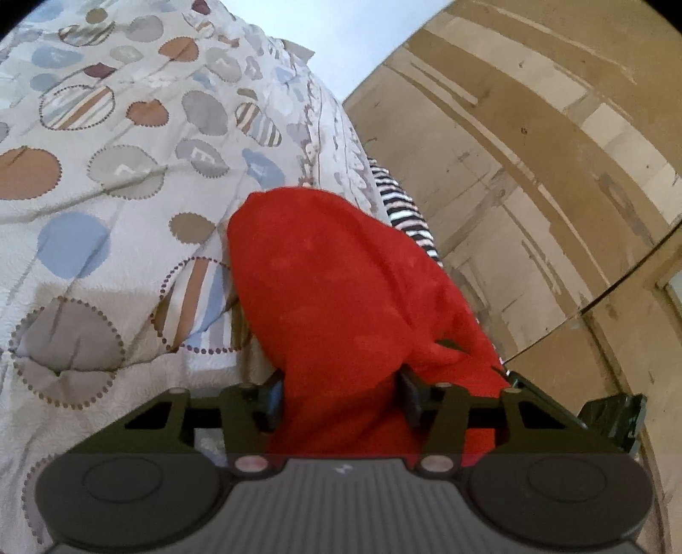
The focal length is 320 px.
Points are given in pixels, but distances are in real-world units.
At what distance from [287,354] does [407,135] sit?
1121 millimetres

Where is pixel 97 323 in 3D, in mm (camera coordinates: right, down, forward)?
(-125, 14, 124)

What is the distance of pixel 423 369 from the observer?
14.6 cm

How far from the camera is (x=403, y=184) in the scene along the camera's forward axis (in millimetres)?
1031

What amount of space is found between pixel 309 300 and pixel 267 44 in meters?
0.62

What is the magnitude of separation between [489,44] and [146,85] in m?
1.20

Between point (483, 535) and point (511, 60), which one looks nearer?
point (483, 535)

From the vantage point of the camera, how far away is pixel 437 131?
957mm

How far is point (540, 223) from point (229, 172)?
2.473 ft

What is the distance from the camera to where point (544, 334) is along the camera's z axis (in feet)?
2.17

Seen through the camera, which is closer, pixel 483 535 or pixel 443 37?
pixel 483 535

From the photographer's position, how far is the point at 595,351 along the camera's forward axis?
22.18 inches

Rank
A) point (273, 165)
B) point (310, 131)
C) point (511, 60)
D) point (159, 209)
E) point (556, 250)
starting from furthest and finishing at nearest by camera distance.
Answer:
1. point (511, 60)
2. point (556, 250)
3. point (310, 131)
4. point (273, 165)
5. point (159, 209)

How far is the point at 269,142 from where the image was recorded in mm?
370

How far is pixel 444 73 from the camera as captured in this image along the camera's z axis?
950 mm

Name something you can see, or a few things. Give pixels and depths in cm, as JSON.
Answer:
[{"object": "red garment", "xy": [341, 281], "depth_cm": 16.7}, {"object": "patterned quilt", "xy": [127, 170], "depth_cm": 18.1}]

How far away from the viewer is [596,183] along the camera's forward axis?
0.58 meters

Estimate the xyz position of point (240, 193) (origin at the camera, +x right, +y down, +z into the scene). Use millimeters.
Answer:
(-99, -97, 278)
